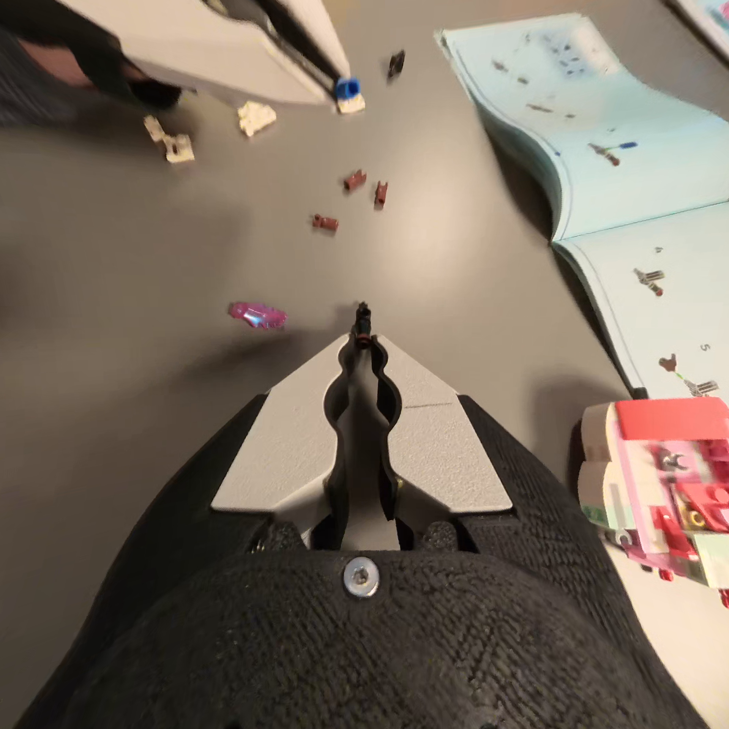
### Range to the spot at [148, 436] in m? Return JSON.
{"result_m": 0.137}

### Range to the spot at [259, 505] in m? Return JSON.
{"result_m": 0.065}

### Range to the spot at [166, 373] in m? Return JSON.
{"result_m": 0.146}

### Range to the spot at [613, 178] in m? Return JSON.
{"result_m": 0.169}

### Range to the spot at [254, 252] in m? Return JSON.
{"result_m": 0.167}

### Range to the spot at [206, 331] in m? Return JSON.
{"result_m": 0.153}

